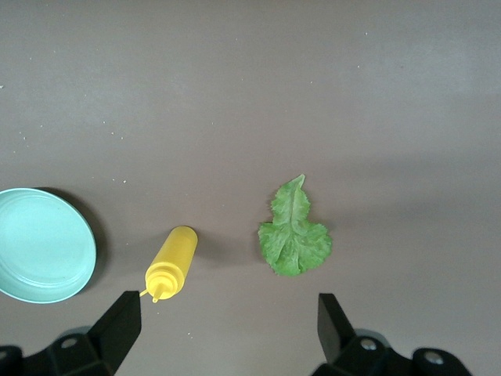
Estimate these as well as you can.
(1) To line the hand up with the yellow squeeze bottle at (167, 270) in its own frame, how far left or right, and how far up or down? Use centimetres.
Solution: 8.9 cm left, 6.1 cm down
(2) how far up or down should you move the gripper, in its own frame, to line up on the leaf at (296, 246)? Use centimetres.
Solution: 7.2 cm down
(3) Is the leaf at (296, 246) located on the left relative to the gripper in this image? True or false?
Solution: false
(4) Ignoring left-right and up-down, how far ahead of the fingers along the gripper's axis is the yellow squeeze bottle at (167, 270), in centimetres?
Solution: around 19.5 cm
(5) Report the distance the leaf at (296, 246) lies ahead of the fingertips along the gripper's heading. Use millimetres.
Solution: around 324 mm
